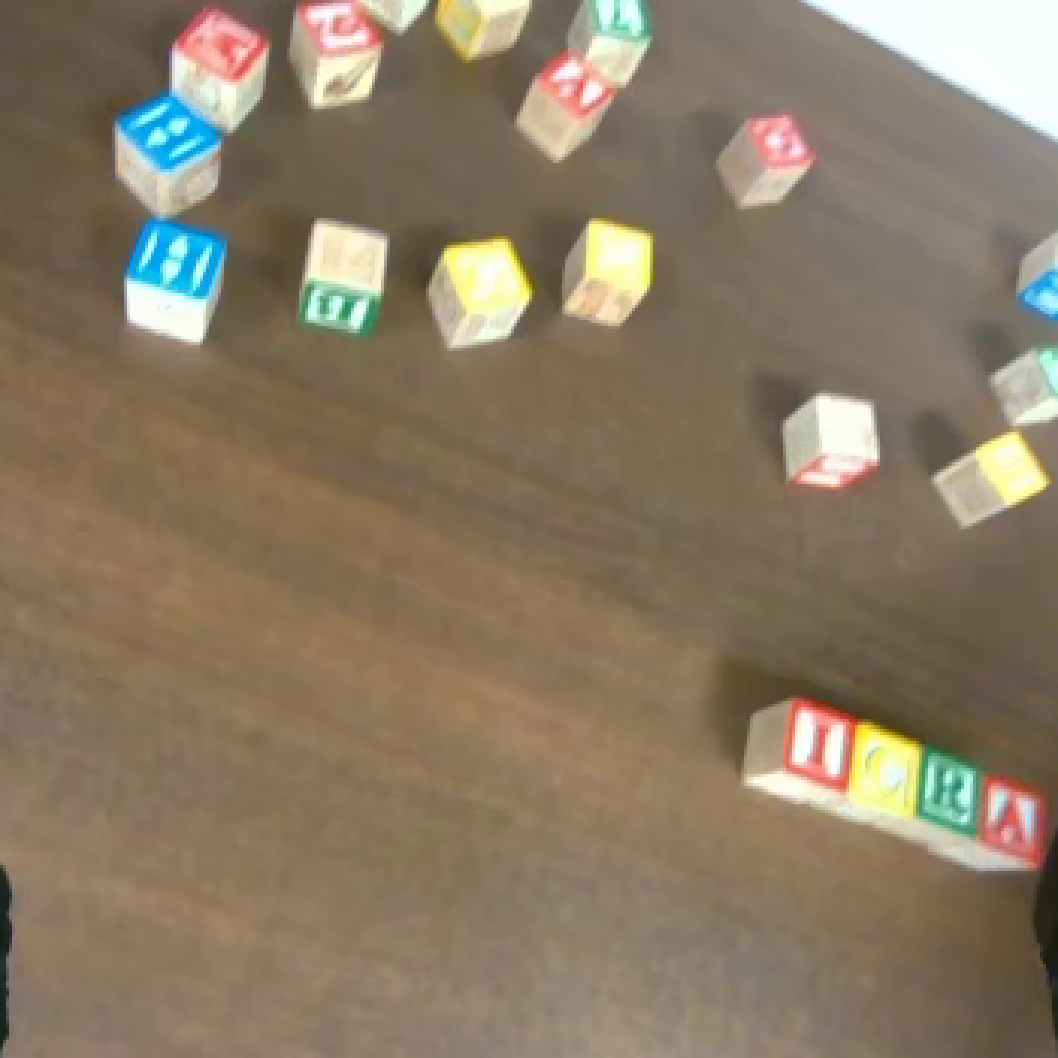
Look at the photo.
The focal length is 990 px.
narrower than 3 in, the block at (x=167, y=137)?
Options: Yes | No
Answer: Yes
